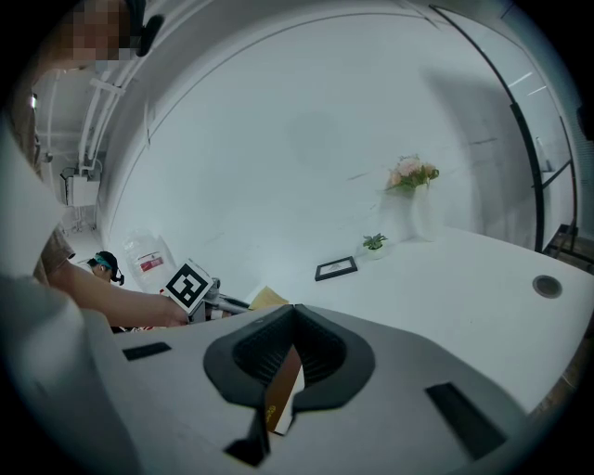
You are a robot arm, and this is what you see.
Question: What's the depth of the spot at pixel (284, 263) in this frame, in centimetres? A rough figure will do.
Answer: 64 cm

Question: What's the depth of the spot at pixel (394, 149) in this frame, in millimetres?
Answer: 447 mm

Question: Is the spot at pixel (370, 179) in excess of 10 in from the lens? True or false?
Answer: true

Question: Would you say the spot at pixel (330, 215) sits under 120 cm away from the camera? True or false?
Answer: true

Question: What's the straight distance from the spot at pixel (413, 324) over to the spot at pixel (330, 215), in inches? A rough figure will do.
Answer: 18 in

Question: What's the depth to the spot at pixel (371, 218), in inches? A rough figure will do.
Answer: 21 in

